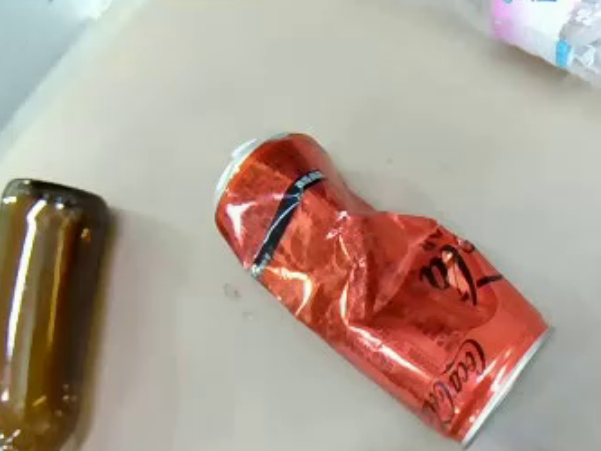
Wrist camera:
### For this image, determine the depth of the spot at (518, 58). Report lengths in millimetres.
approximately 248 millimetres

### Answer this for the image: the spot at (562, 239) closer to the camera than the spot at (168, 107)?
yes

### Can you tell me whether the spot at (53, 211) or the spot at (67, 15) is closer to the camera?
the spot at (53, 211)

### What distance is the spot at (441, 109) from the camera at in millimetres?
approximately 257 millimetres

### Please verify whether the lens is less than 680 millimetres from the spot at (130, 410).
yes

### If you measured straight from the spot at (168, 107) to the spot at (441, 109) with a ruler, what would you get in millimetres?
approximately 134 millimetres

